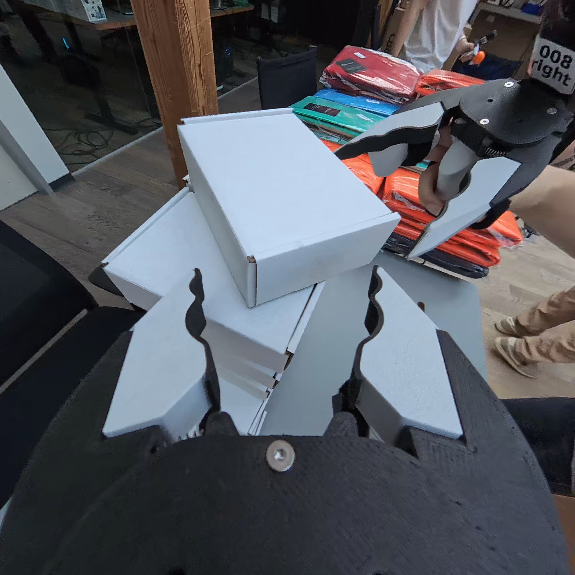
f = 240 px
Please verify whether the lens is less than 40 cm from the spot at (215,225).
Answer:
yes
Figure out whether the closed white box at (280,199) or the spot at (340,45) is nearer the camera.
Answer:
That's the closed white box at (280,199).
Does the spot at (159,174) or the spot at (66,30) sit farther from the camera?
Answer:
The spot at (66,30), I'd say.
